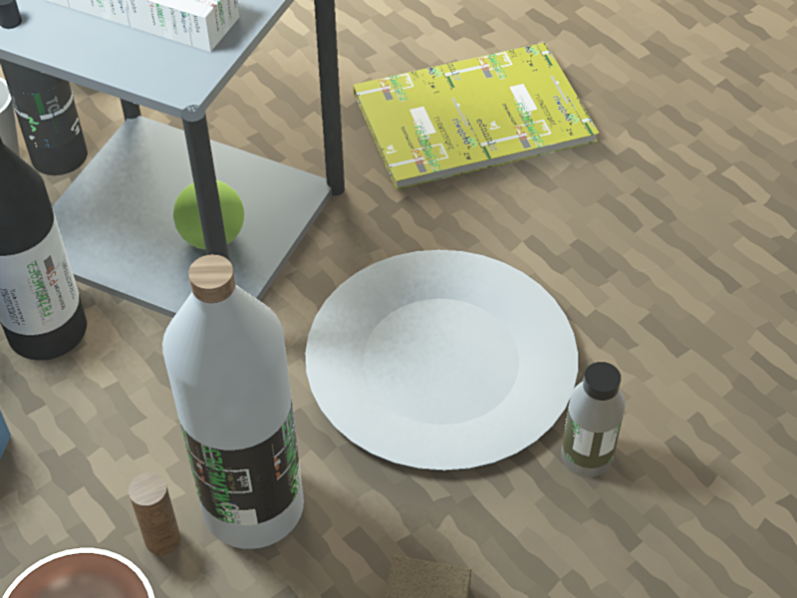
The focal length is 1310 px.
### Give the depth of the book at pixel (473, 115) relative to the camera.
141.6 cm.

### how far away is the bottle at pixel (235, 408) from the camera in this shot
94.3 cm.

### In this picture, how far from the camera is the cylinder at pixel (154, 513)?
105.0 cm.

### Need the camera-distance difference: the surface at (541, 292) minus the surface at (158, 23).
20.0 cm.

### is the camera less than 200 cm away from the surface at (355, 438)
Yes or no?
Yes.

